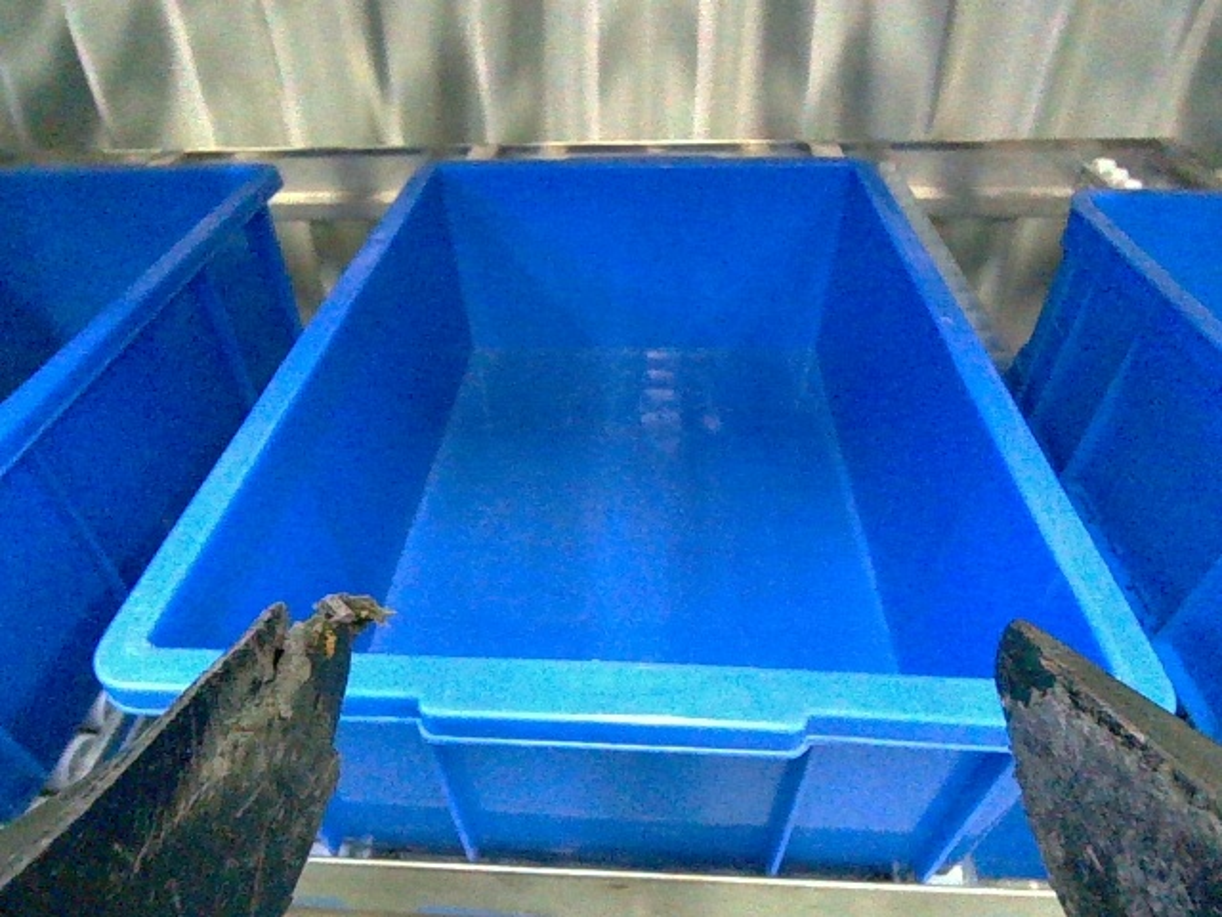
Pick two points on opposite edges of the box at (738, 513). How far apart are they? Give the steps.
Physical span ≈ 35.0 cm
Edge pixels: (200, 493), (1083, 527)
Apparent span = √((1083 - 200)² + (527 - 493)²) = 884 px
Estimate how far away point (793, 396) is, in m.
0.653
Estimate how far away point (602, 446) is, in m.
0.612
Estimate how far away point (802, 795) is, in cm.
29.8
